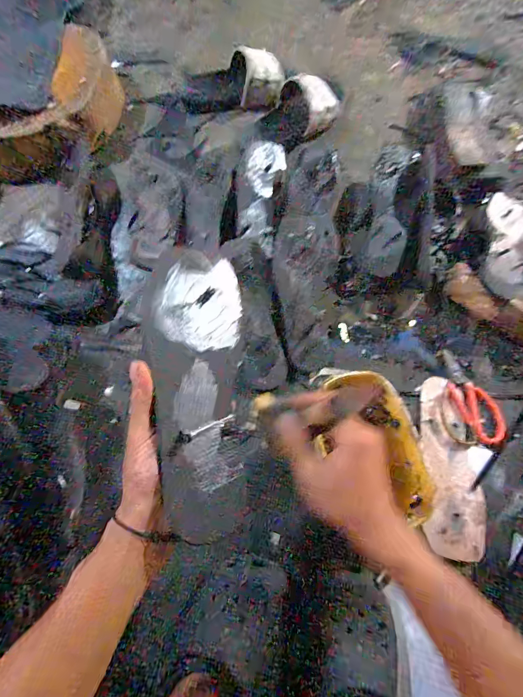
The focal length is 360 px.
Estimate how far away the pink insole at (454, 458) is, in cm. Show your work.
Endpoints: (445, 378), (450, 561)
Real size ≈ 26.9 cm
Size in pixels = √((450 - 445)² + (561 - 378)²) = 183 px
Depth = focal length × real size / size in pixels = 360 × 26.9 / 183 = 52.9 cm
